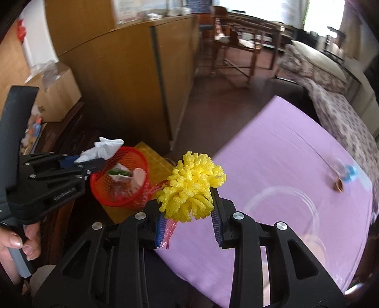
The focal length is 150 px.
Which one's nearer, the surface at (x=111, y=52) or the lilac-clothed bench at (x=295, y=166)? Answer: lilac-clothed bench at (x=295, y=166)
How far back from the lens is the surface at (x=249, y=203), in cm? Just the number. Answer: 20.7
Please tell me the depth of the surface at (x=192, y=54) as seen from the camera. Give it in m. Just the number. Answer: 0.992
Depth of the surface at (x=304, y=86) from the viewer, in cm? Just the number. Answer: 88.5
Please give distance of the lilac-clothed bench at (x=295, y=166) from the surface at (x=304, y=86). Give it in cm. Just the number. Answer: 117.9
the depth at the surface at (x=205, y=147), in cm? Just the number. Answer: 89.2
